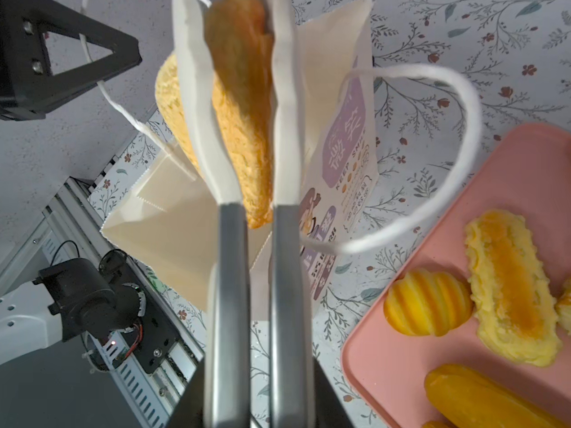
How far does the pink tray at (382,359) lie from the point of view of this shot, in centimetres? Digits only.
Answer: 37.7
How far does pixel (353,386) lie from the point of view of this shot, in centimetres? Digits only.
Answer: 37.1
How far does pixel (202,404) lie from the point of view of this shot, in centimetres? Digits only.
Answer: 7.3
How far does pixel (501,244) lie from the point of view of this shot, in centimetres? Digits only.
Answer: 33.8
